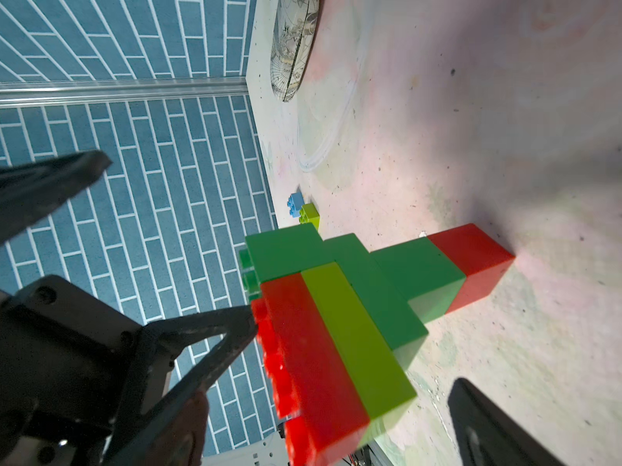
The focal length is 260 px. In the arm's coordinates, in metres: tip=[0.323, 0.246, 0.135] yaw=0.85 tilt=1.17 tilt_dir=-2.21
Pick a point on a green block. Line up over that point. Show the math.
Green block: pixel (401, 327)
Spot straight below the gripper: (408, 354)
Gap right in the picture ~ -0.007 m
Gap up in the picture ~ 0.007 m
Picture right, in the arm's axes = (cos(yaw), sin(yaw)) = (cos(0.85), sin(0.85)) = (0.660, 0.751)
Picture up, in the arm's axes = (-sin(yaw), cos(yaw)) = (-0.751, 0.660)
Move = gap right * picture right + gap up * picture up = -0.007 * (0.660, 0.751) + 0.007 * (-0.751, 0.660) = (-0.010, -0.001) m
New position = tip + move = (0.323, 0.246) + (-0.010, -0.001) = (0.313, 0.245) m
Length of the move = sqrt((-0.010)**2 + (-0.001)**2) = 0.010 m
Lined up already (within 0.02 m)? 0.010 < 0.02, so yes
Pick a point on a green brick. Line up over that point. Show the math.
Green brick: pixel (287, 251)
Spot straight below the gripper: (408, 354)
Gap right in the picture ~ -0.056 m
Gap up in the picture ~ 0.021 m
Picture right, in the arm's axes = (cos(yaw), sin(yaw)) = (cos(0.85), sin(0.85)) = (0.660, 0.751)
Picture up, in the arm's axes = (-sin(yaw), cos(yaw)) = (-0.751, 0.660)
Move = gap right * picture right + gap up * picture up = -0.056 * (0.660, 0.751) + 0.021 * (-0.751, 0.660) = (-0.053, -0.028) m
New position = tip + move = (0.323, 0.246) + (-0.053, -0.028) = (0.270, 0.218) m
Length of the move = sqrt((-0.053)**2 + (-0.028)**2) = 0.060 m
Lined up already (within 0.02 m)? 0.060 >= 0.02, so no
